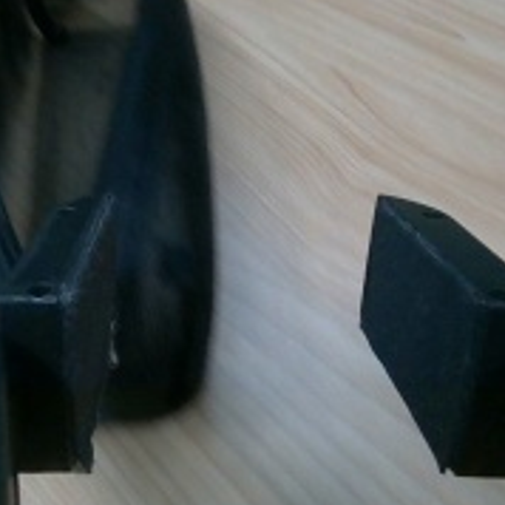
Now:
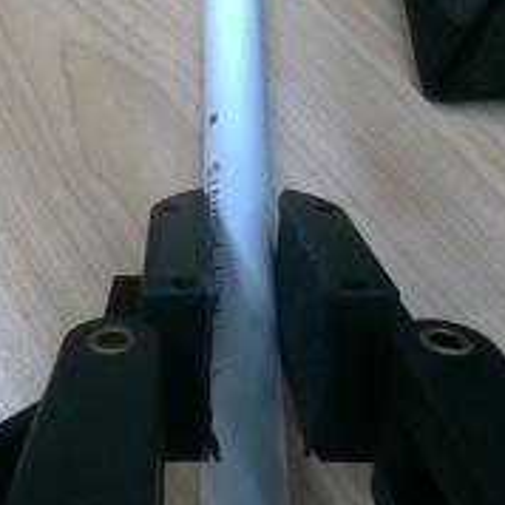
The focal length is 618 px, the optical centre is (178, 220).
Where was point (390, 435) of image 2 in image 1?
on the gripper
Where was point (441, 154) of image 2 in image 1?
out of view
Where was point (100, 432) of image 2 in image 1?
on the gripper
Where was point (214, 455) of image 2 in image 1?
on the gripper
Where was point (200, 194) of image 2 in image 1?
on the gripper
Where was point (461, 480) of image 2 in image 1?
on the gripper
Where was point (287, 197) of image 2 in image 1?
on the gripper
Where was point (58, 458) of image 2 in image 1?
on the gripper
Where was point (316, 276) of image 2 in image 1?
on the gripper
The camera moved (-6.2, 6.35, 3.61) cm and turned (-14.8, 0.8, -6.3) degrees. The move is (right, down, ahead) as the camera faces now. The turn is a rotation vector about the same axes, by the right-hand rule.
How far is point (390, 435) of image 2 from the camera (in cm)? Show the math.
Match in image 1: it moves with the camera, so can't triangulate
Estimated depth ≈ 7.6 cm
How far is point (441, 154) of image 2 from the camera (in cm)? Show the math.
Match in image 1: out of view, so can't triangulate
Estimated depth ≈ 12.5 cm
